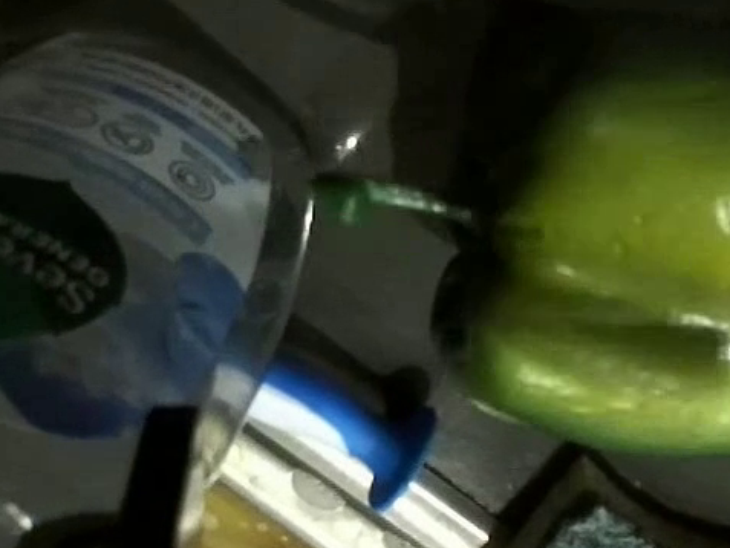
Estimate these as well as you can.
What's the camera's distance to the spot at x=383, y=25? 0.258 m from the camera.
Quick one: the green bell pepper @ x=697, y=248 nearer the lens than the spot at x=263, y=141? yes
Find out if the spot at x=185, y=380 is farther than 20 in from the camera no
